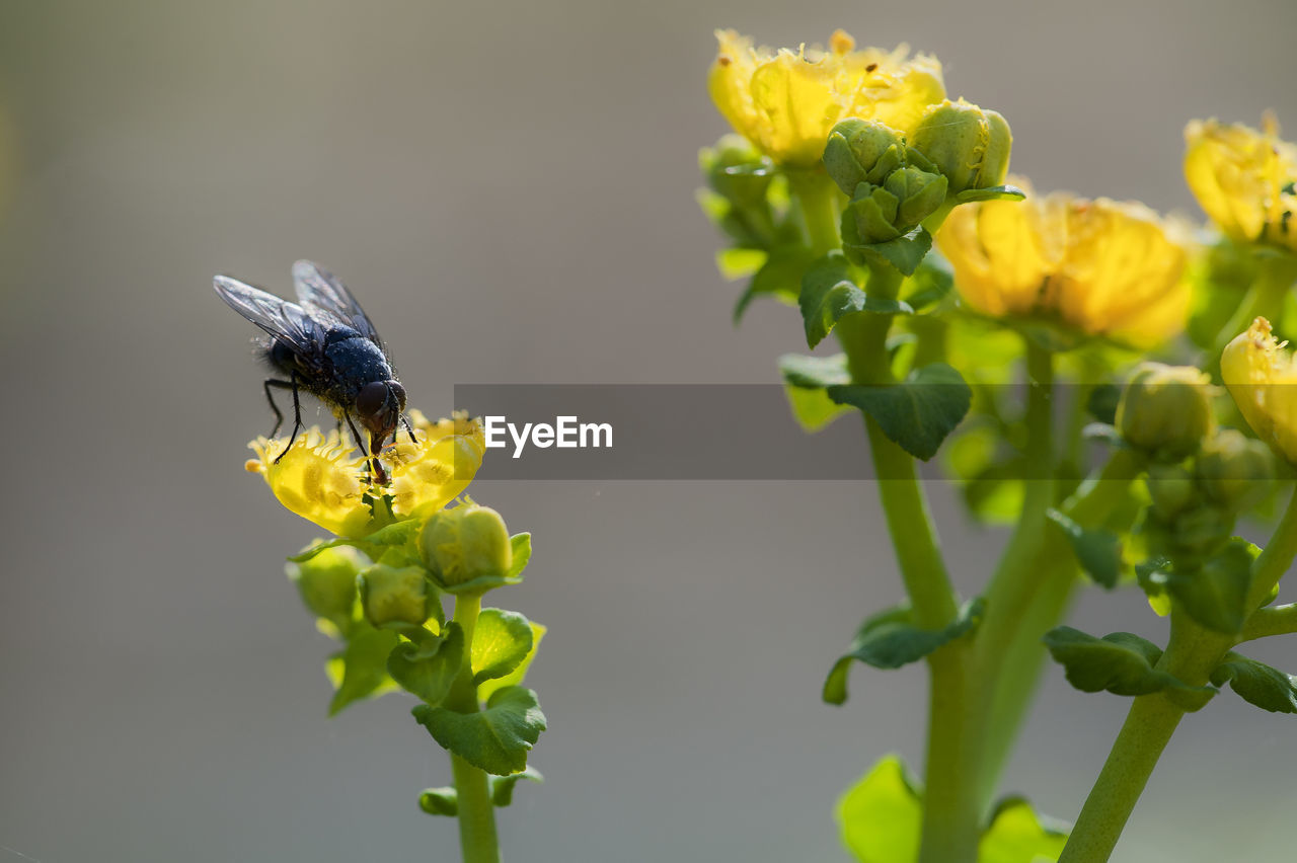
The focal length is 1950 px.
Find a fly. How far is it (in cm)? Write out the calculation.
Pixel: (324, 357)
Edge pixels: (226, 277), (389, 481)
Apparent size = sqrt((389 - 226)**2 + (481 - 277)**2) = 261 px
True size ~ 1.2 cm
Distance = focal length * true size / apparent size = 1950 * 1.2 / 261 = 9.0 cm
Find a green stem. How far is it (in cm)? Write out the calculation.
Pixel: (1046, 616)
Edge pixels: (978, 797), (1119, 450)
Apparent size = sqrt((1119 - 978)**2 + (797 - 450)**2) = 375 px
True size ~ 1.5 cm
Distance = focal length * true size / apparent size = 1950 * 1.5 / 375 = 7.8 cm
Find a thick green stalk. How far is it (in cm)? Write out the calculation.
Pixel: (909, 552)
Edge pixels: (821, 174), (972, 858)
Apparent size = sqrt((972 - 821)**2 + (858 - 174)**2) = 700 px
True size ~ 2.6 cm
Distance = focal length * true size / apparent size = 1950 * 2.6 / 700 = 7.2 cm
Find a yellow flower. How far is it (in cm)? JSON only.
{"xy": [1071, 264], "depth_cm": 7.2}
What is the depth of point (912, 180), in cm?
6.5
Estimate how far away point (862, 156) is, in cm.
6.6
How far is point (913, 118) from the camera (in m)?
0.068
